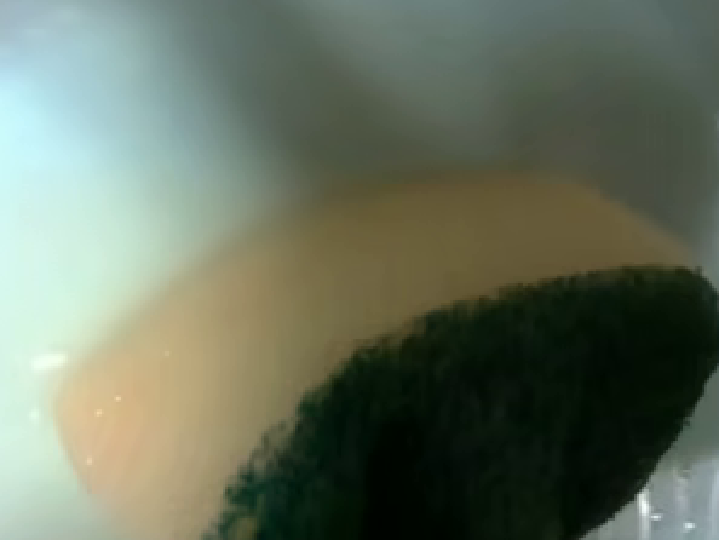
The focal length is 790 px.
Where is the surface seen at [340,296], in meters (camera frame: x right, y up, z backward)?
(-0.002, -0.003, -0.074)

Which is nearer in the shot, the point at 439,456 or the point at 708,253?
the point at 439,456

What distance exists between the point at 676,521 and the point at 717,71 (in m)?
0.065

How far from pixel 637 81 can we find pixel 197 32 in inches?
1.85

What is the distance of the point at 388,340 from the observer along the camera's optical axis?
0.070 m

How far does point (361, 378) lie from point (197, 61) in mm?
32

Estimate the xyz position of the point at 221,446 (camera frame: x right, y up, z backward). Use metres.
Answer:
(-0.013, -0.016, -0.075)

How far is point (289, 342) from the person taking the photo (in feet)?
0.241

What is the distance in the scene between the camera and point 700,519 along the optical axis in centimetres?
11.1

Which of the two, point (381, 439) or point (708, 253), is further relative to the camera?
point (708, 253)

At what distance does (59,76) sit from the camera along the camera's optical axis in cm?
6.9

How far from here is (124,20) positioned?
0.069 m

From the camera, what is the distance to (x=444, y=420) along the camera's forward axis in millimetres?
70

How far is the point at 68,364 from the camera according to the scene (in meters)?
0.076

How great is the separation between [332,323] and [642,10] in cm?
4.7

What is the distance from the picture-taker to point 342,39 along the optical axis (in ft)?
0.250

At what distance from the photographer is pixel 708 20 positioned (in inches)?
3.28

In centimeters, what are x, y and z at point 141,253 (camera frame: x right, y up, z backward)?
(-1.9, 0.1, -7.6)

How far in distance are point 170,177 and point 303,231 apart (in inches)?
0.51

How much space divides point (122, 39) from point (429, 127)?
1.17 inches
